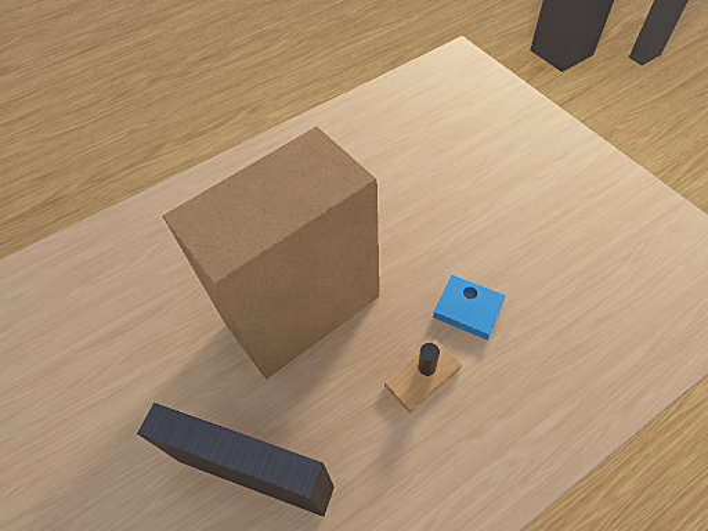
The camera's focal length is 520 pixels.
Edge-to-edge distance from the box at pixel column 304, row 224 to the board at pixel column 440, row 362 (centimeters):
8.8 centimetres
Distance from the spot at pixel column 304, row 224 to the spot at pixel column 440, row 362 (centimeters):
24.0 centimetres
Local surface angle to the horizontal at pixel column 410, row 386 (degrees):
0 degrees
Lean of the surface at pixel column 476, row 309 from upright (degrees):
90 degrees
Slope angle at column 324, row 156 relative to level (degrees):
0 degrees
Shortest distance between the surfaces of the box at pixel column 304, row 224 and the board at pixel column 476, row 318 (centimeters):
6.9 centimetres
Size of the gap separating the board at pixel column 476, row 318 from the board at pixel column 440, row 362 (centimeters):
2.9 centimetres
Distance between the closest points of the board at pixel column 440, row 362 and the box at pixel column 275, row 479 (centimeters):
10.7 centimetres
